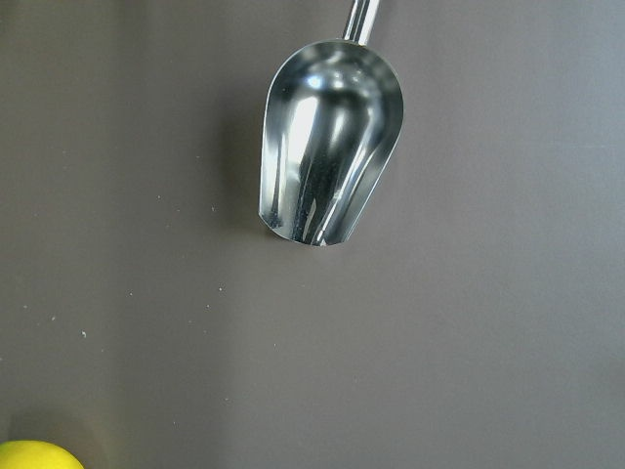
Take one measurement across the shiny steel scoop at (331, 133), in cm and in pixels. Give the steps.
Actual span ~ 14.3 cm
Edges: (322, 245), (340, 39)
Span in the image = sqrt((340 - 322)**2 + (245 - 39)**2) = 207 px
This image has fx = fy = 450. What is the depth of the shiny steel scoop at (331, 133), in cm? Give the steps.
Distance = focal length * actual span / span in the image = 450 * 14.3 / 207 = 31.1 cm
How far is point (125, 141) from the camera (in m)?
0.351
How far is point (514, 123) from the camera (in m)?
0.349
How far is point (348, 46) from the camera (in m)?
0.304
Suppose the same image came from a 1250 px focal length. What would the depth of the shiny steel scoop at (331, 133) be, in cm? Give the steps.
Distance = focal length * actual span / span in the image = 1250 * 14.3 / 207 = 86.4 cm
